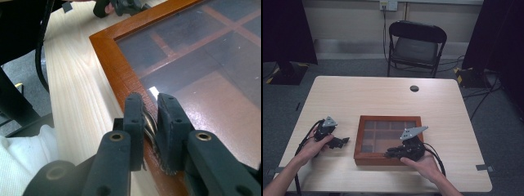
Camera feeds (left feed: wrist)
> distance camera the surface at (103, 97)
In millimetres, please.
234 millimeters.
> What's the depth of the surface at (35, 147) in this frame, in millimetres?
303 millimeters.
> I need the actual distance from the surface at (27, 180) to the surface at (103, 97), not the on-screen one. In millimetres, please.
166 millimeters.
> The surface at (27, 180) is how far from the camera, in millimetres?
255 millimeters.
> Which is nearer to the camera, would you say: the surface at (29, 109) or the surface at (211, 100)?
The surface at (211, 100).
> Between the surface at (220, 99) and the surface at (74, 45), which is at greater depth?
The surface at (74, 45).
> Distance between the surface at (220, 99) and the surface at (211, 100) please
In millimetres, please.
9 millimeters.
> How far is it from the surface at (29, 109) over to the surface at (74, 45), in millimetres?
240 millimeters.
